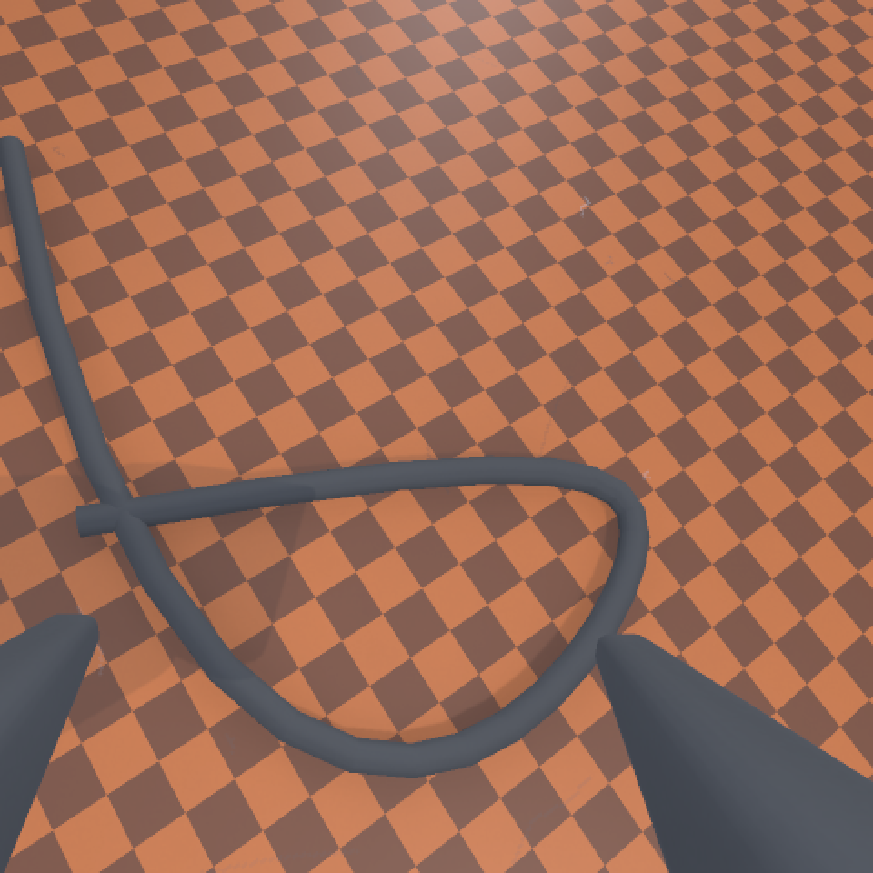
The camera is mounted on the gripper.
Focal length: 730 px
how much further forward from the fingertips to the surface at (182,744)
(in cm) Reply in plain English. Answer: The gripper's remaining advance to be level with the surface at (182,744) is 3.4cm.
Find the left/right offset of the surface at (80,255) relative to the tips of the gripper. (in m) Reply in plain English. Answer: Compared with the fingertips, the surface at (80,255) sits off to the side by 0.068m left.
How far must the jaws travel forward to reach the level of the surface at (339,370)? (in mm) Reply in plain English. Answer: Ignoring sideways offset, the surface at (339,370) is ahead of the fingertips along the gripper's axis by 98mm.
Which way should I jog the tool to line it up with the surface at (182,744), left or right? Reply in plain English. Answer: In this image, the surface at (182,744) sits on the gripper's left.
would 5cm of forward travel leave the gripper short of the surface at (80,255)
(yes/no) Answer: Yes.
